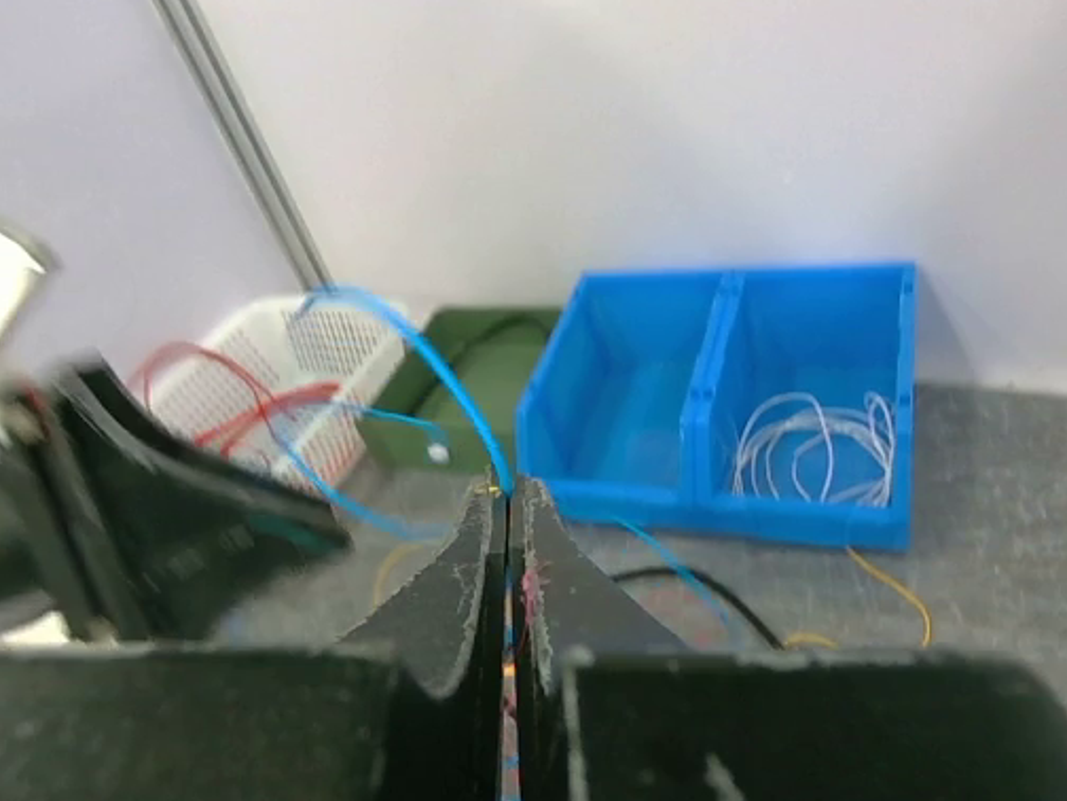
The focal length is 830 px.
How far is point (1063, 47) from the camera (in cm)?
55.1
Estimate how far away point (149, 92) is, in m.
0.867
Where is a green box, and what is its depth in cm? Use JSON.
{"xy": [490, 346], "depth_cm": 95.3}
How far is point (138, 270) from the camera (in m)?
0.881
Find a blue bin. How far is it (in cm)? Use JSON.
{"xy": [659, 363], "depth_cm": 84.9}
